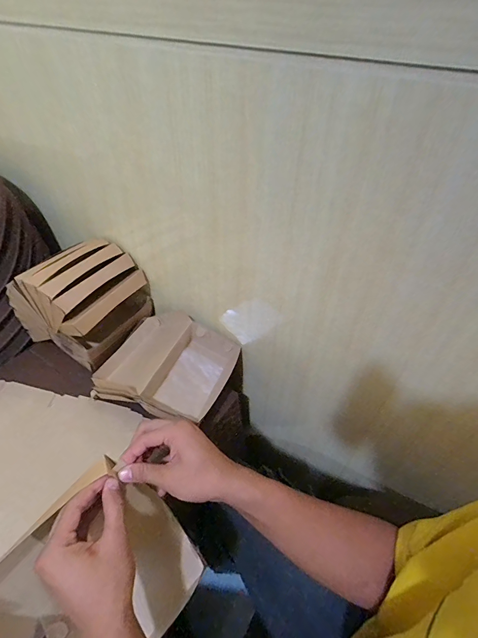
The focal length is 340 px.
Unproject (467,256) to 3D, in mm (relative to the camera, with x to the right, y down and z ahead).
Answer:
(238, -65, 354)

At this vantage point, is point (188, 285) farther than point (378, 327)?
Yes

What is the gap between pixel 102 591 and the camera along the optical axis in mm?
309

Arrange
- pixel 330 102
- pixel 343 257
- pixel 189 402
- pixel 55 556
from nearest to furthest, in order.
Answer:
pixel 55 556 → pixel 330 102 → pixel 343 257 → pixel 189 402

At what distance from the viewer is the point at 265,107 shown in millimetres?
392

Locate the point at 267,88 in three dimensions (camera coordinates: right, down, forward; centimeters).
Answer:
(3.1, -25.6, 37.8)

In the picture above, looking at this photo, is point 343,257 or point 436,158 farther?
point 343,257

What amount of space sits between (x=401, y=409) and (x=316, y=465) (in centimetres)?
30.8

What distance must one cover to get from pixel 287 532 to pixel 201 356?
15.05 inches

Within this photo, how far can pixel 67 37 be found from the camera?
1.643ft

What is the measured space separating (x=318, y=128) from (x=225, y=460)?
15.19 inches

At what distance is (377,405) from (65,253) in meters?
0.633

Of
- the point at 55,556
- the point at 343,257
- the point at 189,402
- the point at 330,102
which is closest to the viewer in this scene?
the point at 55,556

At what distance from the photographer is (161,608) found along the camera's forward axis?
0.419 m

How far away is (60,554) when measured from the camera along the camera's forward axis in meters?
0.309

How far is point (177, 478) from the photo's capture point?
0.365 metres

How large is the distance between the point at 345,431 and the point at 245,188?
0.468 m

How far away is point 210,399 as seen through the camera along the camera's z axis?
637mm

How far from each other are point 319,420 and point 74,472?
0.444 metres

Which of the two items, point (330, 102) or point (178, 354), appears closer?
point (330, 102)

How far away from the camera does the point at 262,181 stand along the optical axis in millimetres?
445

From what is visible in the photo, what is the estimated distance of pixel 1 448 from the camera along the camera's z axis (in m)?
0.579

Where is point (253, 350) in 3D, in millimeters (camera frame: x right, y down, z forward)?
(29, 61, 670)
